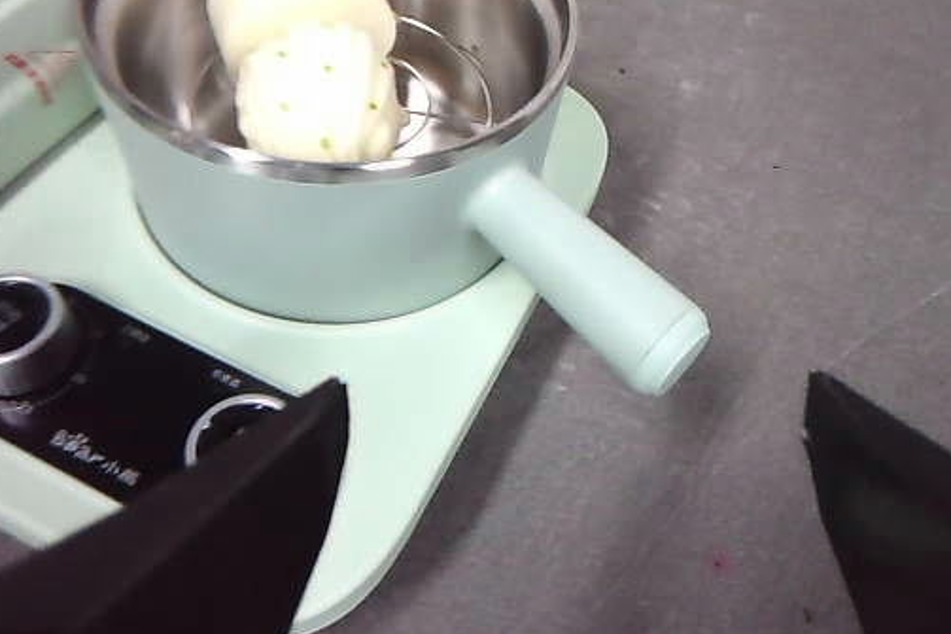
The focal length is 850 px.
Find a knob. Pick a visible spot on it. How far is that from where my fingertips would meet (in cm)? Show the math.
Where the fingertips would meet: at (583, 404), depth ≈ 12.3 cm
Knob: at (17, 334), depth ≈ 25.4 cm
Forward = object depth - fingertip depth = 25.4 - 12.3 = 13.1 cm
Right of the fingertips ≈ -16.7 cm
Down from the fingertips ≈ 1.0 cm
Straight-line distance = sqrt(forward^2 + right^2 + down^2) = sqrt(13.1^2 + (-16.7)^2 + 1.0^2) = 21.2 cm
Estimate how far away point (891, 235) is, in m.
0.45
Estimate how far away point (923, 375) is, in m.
0.40
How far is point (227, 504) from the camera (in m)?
0.09
